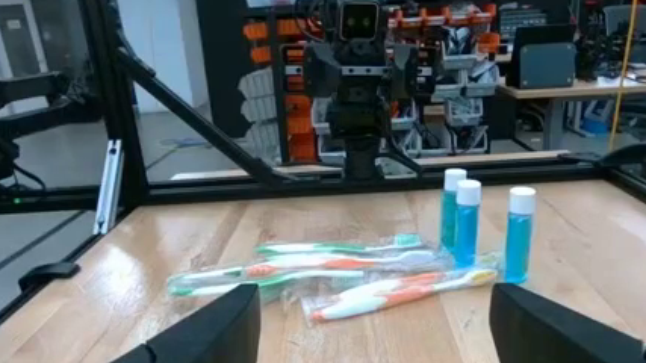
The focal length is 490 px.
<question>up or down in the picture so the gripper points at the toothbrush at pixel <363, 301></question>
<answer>Down.</answer>
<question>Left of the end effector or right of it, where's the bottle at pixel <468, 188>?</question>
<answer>Should be right.</answer>
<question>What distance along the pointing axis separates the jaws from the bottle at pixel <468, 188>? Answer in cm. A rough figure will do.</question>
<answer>The bottle at pixel <468, 188>: 35 centimeters.</answer>
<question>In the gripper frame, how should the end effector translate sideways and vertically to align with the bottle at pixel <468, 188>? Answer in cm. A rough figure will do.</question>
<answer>It's 12 centimeters right and 8 centimeters down in the gripper's frame.</answer>
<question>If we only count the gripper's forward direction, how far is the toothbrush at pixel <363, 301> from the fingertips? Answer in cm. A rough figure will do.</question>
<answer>29 centimeters forward.</answer>
